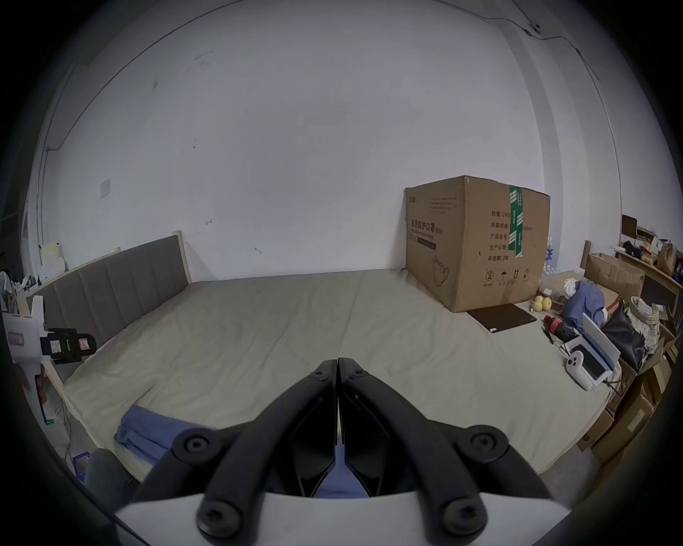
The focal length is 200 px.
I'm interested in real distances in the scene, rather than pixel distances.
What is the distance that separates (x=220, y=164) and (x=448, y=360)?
1.498 meters

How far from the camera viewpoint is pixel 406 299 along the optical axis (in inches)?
32.59

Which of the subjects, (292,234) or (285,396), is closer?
(285,396)

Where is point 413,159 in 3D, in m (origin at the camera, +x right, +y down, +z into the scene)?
(0.431, -0.683, 1.045)

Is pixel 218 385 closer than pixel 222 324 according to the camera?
Yes

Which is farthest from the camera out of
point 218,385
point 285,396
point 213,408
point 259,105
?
point 259,105

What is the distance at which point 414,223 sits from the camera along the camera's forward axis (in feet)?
3.440

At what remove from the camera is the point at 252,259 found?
3.969ft

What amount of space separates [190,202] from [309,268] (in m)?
0.952

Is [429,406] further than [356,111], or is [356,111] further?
[356,111]

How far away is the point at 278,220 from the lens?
3.758ft

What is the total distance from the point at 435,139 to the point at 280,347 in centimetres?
137.5

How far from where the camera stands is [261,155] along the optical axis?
1.014 metres

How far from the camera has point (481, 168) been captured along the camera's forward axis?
1.043 metres

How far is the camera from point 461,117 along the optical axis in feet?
3.022

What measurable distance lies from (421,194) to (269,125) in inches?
38.08

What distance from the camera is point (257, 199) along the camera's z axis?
109.9 centimetres

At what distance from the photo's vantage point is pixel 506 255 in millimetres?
613

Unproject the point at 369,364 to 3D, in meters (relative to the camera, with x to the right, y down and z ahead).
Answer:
(0.071, 0.231, 0.476)

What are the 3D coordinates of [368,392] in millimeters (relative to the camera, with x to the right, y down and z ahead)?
(10, 48, 72)

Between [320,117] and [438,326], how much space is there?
122.4 cm

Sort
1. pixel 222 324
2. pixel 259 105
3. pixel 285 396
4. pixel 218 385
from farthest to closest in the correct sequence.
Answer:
pixel 259 105, pixel 222 324, pixel 218 385, pixel 285 396

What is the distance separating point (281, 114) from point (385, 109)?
0.623 metres
